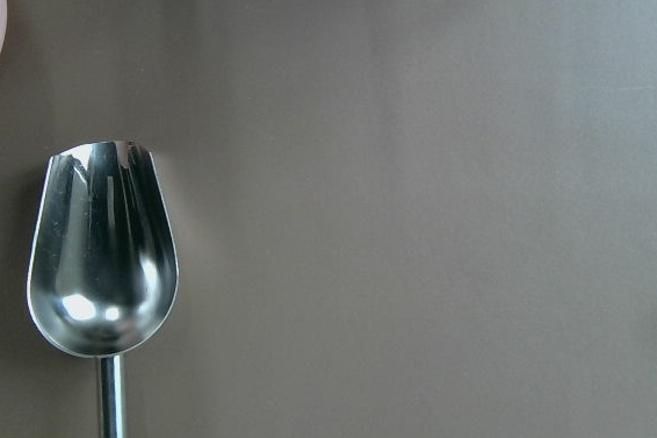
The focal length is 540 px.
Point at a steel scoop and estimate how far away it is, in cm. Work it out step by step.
Location: (103, 259)
Endpoints: (26, 297), (166, 317)
Size in pixels = sqrt((166 - 26)**2 + (317 - 297)**2) = 141 px
Physical size ~ 9.0 cm
Depth = focal length * physical size / size in pixels = 540 * 9.0 / 141 = 34.5 cm
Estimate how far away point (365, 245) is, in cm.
39.3
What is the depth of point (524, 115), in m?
0.398
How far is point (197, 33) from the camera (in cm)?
38.9
